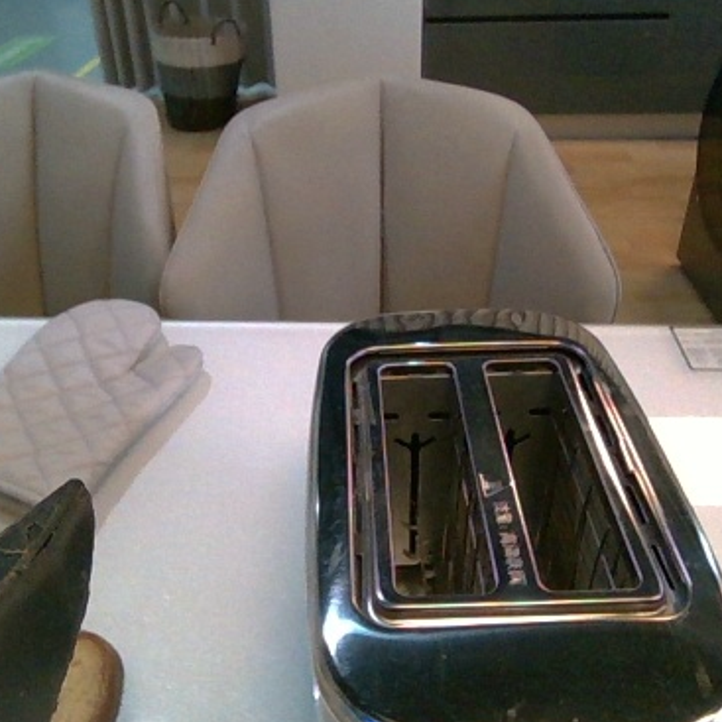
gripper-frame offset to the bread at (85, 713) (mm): 136 to the left / 274 down / 157 forward
